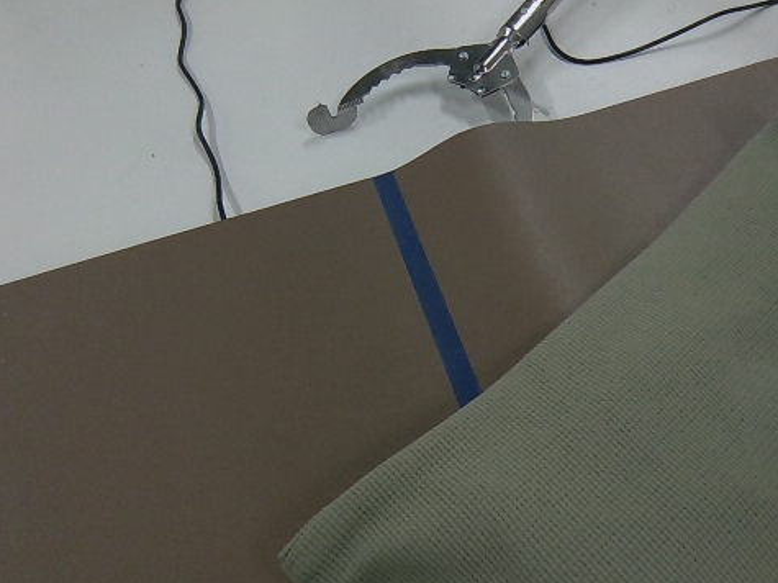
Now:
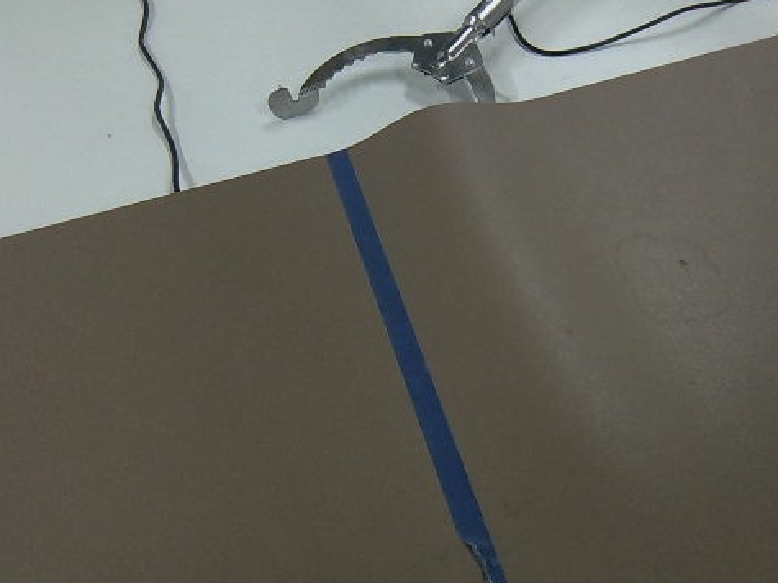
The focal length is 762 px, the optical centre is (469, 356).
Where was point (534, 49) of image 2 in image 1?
[569, 58]
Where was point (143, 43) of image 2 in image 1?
[182, 62]
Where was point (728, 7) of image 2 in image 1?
[764, 9]
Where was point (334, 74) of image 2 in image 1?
[372, 89]
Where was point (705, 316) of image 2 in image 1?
[755, 336]
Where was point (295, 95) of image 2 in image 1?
[334, 112]
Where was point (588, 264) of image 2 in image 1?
[637, 284]
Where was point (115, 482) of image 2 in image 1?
[182, 508]
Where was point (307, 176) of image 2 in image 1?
[355, 200]
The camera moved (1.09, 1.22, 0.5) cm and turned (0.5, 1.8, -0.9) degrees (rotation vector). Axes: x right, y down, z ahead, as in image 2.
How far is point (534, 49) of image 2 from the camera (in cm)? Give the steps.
In image 1: (569, 58)
Lens distortion: small
Corrected for the turn = (569, 58) rotated by (-0.5, -1.8, 0.9) degrees = (549, 68)
Shift in y = 68 - 49 = 19 px
Pixels from centre = 68 - 356 = -288 px
Depth = (focal length * move down - pixels from centre * move ahead) / shift = (762 * 1.22 - (-288) * 0.5) / 19 = (929.64 - (-144)) / 19 = 1073.64 / 19 = 56.5 cm
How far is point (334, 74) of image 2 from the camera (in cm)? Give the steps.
In image 1: (372, 89)
Lens distortion: small
Corrected for the turn = (372, 89) rotated by (-0.5, -1.8, 0.9) degrees = (352, 94)
Shift in y = 94 - 74 = 20 px
Pixels from centre = 94 - 356 = -262 px
Depth = (focal length * move down - pixels from centre * move ahead) / shift = (762 * 1.22 - (-262) * 0.5) / 20 = (929.64 - (-131)) / 20 = 1060.64 / 20 = 53.0 cm
